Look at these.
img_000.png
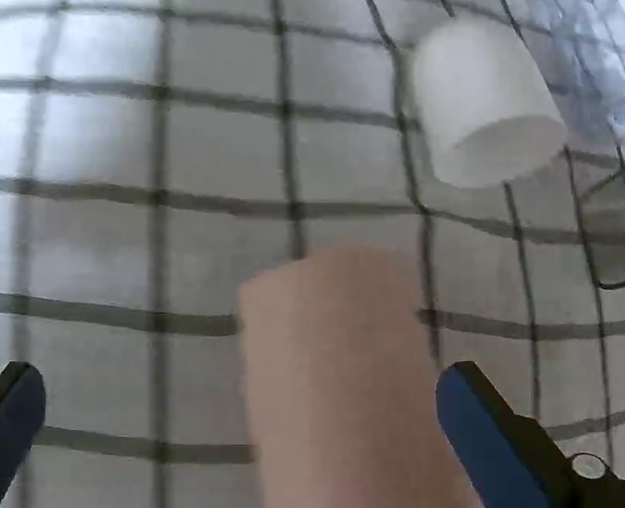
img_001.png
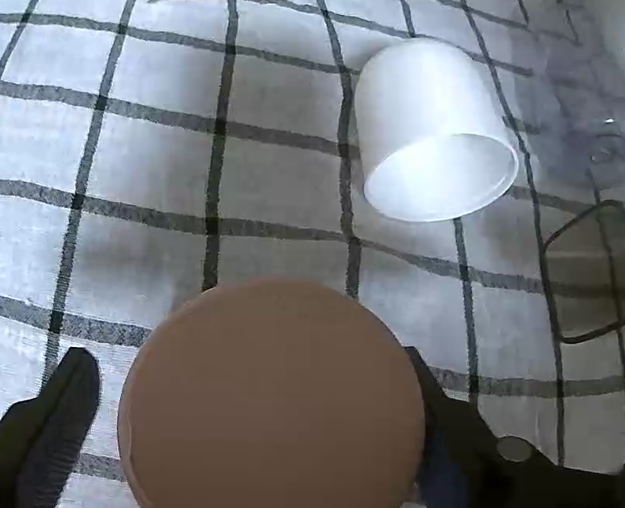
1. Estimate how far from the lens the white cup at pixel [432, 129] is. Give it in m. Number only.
0.171
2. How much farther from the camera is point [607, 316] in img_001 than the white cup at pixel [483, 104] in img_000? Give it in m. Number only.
0.056
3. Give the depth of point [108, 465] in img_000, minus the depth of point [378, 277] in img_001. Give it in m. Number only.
-0.044
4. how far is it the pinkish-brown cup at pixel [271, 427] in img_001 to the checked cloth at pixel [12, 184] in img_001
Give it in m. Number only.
0.174
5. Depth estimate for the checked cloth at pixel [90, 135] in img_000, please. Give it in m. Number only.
0.198
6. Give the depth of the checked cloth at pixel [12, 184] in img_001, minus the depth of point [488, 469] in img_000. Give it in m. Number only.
0.097
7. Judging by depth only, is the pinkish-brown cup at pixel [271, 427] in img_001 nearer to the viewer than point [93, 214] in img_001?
yep
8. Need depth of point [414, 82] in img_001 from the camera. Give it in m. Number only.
0.183
